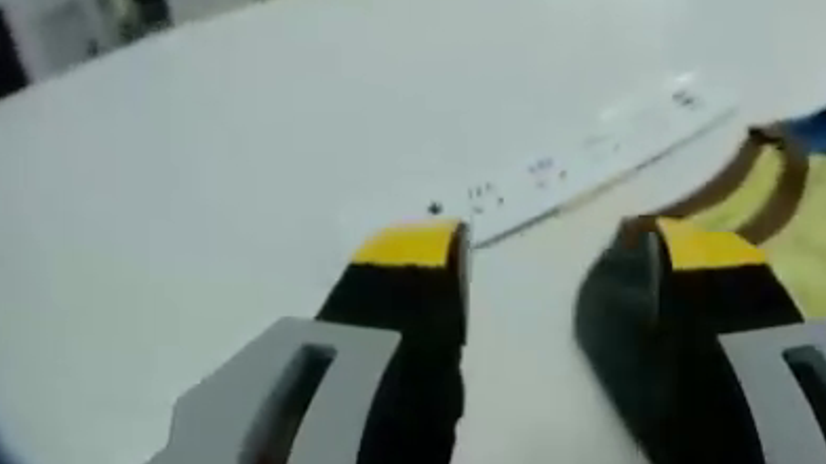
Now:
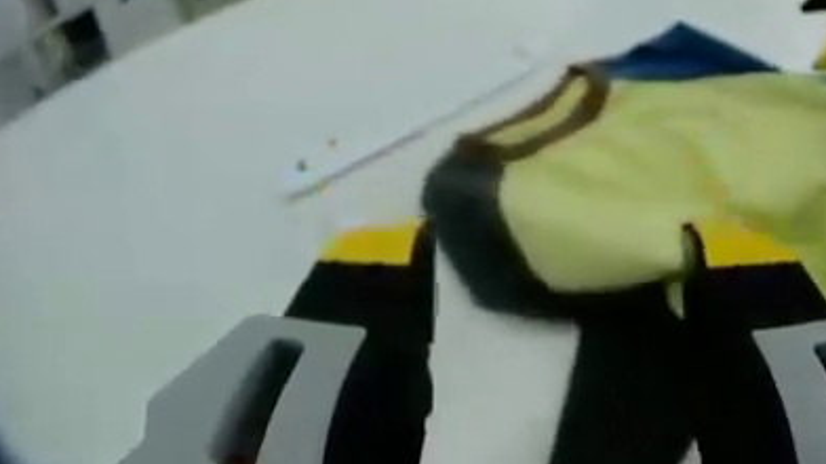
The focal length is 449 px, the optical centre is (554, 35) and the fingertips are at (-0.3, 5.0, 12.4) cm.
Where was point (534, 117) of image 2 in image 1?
[721, 198]
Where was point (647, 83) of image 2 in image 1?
out of view
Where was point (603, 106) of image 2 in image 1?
[804, 190]
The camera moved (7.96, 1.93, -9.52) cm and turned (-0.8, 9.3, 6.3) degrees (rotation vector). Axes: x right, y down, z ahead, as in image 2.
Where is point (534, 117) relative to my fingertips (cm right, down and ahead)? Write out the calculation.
Match in image 1: (721, 198)
Lens distortion: too large to triangulate
Estimated depth ≈ 33.5 cm
Right of the camera = (x − centre x) × depth / focal length = (534 − 554) × 33.5 / 449 = -1.5 cm
Down from the camera = (y − centre y) × depth / focal length = (117 − 35) × 33.5 / 449 = 6.1 cm
Offset = (right, down, depth) − fingertips = (-1.5, 6.1, 33.5) − (-0.3, 5.0, 12.4) = (-1.2, 1.1, 21.1) cm
Between the fingers? no
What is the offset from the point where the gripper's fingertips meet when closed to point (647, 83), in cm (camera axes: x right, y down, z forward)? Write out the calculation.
Match in image 1: out of view, so can't triangulate
Estimated depth ≈ 35.4 cm
Right of the camera ≈ 7.5 cm
Down from the camera ≈ 3.8 cm
Offset = (right, down, depth) − fingertips = (7.5, 3.8, 35.4) − (-0.3, 5.0, 12.4) = (7.8, -1.2, 23.0) cm
Between the fingers? no
